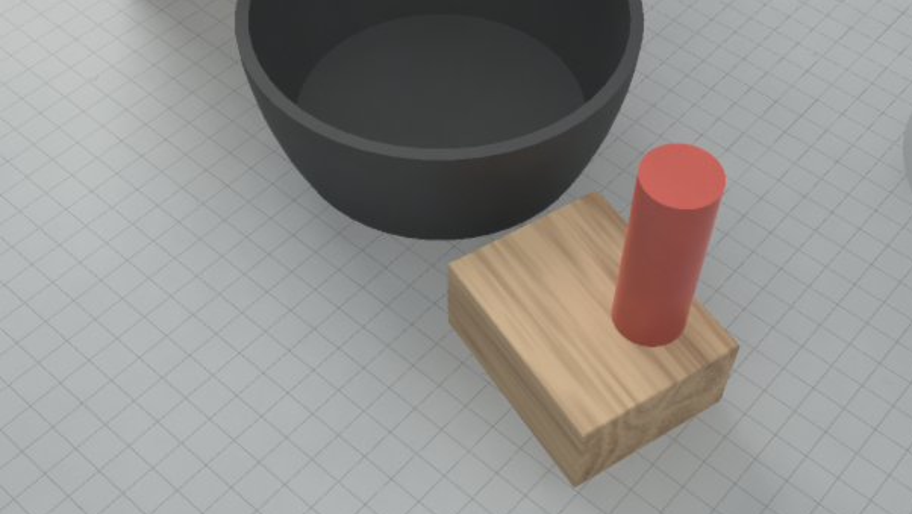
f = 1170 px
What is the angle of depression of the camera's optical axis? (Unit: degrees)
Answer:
52
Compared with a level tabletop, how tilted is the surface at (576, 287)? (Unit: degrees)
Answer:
0
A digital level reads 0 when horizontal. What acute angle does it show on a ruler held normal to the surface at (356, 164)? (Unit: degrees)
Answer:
5
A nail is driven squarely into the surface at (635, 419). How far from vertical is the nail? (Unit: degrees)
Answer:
90
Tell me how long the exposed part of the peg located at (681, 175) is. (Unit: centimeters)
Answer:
6.5
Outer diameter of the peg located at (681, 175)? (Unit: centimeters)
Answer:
2.3
